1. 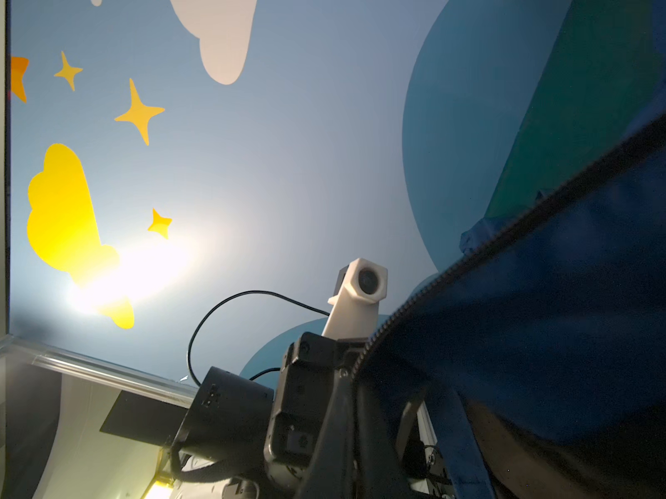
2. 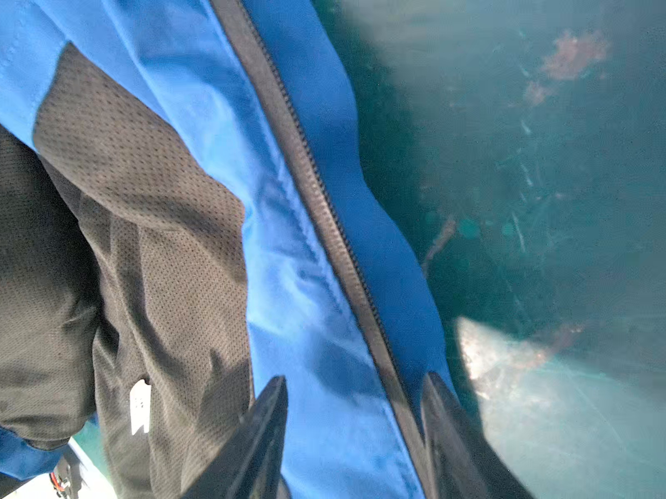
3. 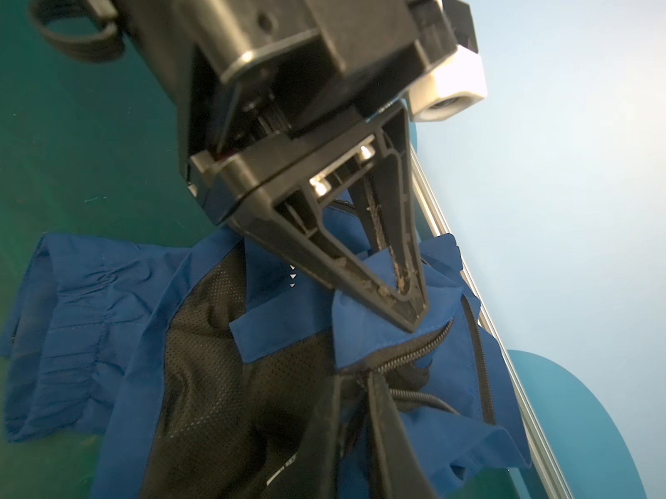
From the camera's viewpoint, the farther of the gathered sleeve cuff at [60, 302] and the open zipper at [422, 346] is the gathered sleeve cuff.
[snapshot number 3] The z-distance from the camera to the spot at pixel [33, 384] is 7 inches.
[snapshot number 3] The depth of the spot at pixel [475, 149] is 22 inches.
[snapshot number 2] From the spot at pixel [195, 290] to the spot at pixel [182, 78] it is 5 inches.
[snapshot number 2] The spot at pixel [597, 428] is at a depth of 4 inches.
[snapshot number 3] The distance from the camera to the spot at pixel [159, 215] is 11 inches.
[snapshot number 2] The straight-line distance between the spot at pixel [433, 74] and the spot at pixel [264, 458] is 5 inches.
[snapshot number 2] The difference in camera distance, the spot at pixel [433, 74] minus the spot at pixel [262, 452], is 1 inch.
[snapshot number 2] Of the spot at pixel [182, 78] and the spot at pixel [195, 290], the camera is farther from the spot at pixel [195, 290].
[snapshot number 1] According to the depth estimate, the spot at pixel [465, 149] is 20 inches from the camera.
